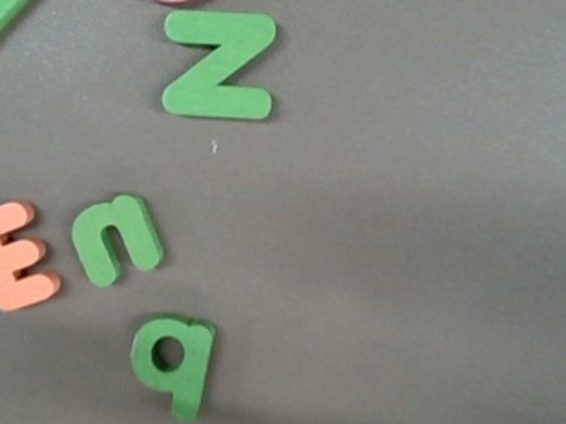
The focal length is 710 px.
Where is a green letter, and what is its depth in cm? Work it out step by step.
Location: (243, 35)
Edges: (215, 118), (220, 12)
Span in pixels = √((220 - 215)² + (118 - 12)²) = 106 px
Physical span ≈ 3.0 cm
Distance from the camera = focal length × physical span / span in pixels = 710 × 3.0 / 106 = 20.1 cm
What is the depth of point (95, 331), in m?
0.230
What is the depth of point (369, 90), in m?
0.211
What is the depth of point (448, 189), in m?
0.215
